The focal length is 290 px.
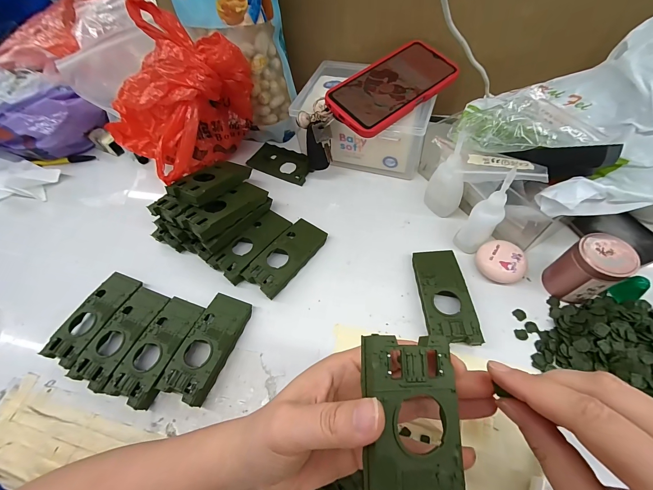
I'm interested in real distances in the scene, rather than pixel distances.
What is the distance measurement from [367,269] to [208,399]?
0.693ft

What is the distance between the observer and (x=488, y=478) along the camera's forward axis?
22.9 cm

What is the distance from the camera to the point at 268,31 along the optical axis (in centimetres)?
36.6

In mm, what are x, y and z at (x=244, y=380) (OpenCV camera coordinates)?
(-82, 134, 288)

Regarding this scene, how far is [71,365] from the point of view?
29.2 centimetres

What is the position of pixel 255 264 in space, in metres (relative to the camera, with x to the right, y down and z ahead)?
(-0.083, 0.022, 0.336)

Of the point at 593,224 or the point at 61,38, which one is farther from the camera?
the point at 61,38

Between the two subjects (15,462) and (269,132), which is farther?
(269,132)

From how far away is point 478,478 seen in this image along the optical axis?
0.230 metres

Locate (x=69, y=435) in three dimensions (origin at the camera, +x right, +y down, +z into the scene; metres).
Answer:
(-0.240, 0.178, 0.270)

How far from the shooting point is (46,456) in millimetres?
260

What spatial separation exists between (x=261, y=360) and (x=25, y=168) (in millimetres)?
534

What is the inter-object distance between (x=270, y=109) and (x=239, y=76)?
8.7 cm

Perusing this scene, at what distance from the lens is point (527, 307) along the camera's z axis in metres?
0.298

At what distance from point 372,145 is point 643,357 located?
0.342 meters

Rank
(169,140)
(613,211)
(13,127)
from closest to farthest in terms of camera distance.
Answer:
(613,211) → (169,140) → (13,127)

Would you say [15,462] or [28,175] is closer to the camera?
[15,462]

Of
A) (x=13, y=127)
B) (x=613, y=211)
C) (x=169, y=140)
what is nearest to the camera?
(x=613, y=211)

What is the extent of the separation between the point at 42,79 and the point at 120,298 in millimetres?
383

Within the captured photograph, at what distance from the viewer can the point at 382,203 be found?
39.3 centimetres

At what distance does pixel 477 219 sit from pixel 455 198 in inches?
1.95

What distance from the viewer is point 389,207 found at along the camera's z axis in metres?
0.388

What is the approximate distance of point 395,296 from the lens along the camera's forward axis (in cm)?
32.0
